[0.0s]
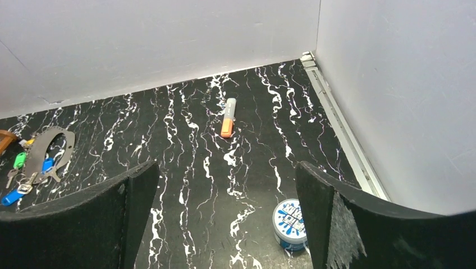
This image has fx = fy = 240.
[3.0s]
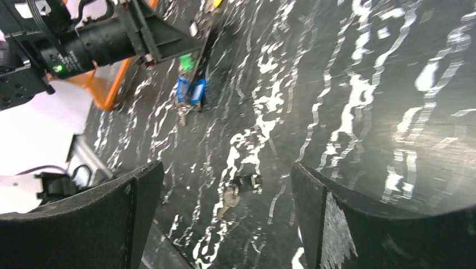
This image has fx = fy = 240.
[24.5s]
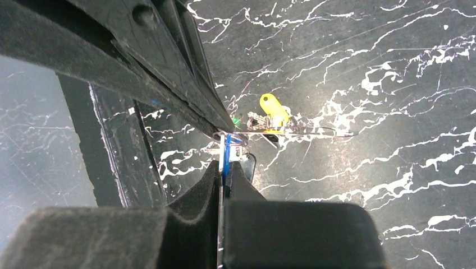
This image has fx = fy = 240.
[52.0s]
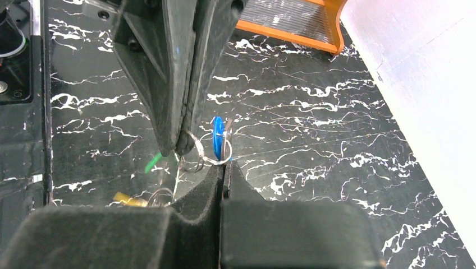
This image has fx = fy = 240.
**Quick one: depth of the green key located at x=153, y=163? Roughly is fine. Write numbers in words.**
thirty-seven centimetres

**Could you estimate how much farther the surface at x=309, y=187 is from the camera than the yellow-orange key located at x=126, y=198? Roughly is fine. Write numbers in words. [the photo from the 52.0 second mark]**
ten centimetres

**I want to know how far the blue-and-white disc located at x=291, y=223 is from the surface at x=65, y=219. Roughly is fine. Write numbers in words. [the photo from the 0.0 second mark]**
thirty-four centimetres

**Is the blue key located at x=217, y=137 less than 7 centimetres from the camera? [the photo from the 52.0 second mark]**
nope

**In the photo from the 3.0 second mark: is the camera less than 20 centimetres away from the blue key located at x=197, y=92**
nope

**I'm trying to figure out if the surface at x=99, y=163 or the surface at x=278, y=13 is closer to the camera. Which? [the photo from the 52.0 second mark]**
the surface at x=99, y=163

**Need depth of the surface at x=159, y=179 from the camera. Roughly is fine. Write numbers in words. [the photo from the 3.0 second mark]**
fourteen centimetres

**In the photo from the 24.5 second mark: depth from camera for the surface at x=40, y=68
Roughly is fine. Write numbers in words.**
forty-two centimetres

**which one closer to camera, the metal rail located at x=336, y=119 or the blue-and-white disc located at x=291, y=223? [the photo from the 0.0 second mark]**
the blue-and-white disc

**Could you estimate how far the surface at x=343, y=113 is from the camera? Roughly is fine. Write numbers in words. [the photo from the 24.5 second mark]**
thirty-one centimetres

